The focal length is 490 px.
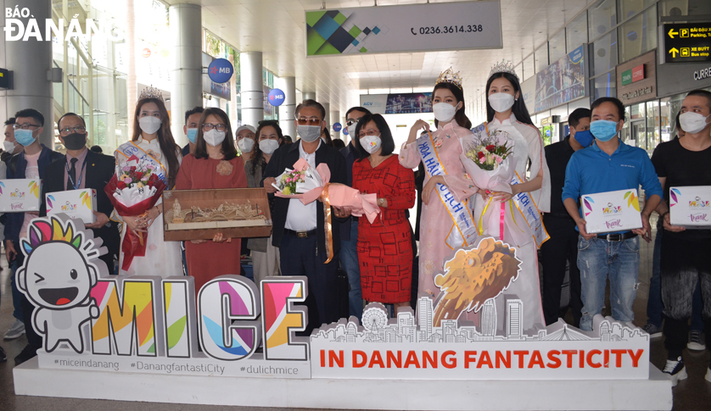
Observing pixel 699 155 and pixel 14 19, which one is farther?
pixel 14 19

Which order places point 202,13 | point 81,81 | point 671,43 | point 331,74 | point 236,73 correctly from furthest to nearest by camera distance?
point 331,74
point 236,73
point 202,13
point 81,81
point 671,43

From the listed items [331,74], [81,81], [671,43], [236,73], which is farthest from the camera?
[331,74]

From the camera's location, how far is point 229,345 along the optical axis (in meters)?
2.48

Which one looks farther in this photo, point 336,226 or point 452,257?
point 336,226

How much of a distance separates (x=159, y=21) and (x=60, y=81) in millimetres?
4162

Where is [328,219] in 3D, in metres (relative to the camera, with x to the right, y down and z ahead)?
(-0.15, 0.08, 2.72)

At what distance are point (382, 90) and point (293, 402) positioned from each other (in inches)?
841

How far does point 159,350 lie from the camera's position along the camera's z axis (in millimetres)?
2547

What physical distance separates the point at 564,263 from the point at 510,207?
1.16 meters

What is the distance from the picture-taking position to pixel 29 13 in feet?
19.6

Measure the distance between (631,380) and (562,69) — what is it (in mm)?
11770

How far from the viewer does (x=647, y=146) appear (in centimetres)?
877

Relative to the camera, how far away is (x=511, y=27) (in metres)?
11.8

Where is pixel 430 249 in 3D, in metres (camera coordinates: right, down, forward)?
(0.43, 0.25, 2.76)

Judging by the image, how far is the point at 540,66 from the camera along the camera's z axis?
1441 cm

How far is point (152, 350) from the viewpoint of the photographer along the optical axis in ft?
8.37

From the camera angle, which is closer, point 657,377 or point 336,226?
point 657,377

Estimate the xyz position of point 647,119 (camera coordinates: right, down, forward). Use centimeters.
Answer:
(526, -156, 873)

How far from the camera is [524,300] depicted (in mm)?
2508

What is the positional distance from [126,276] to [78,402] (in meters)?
0.68

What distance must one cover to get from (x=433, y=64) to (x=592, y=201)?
14747 millimetres

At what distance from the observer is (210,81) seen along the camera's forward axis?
1047cm
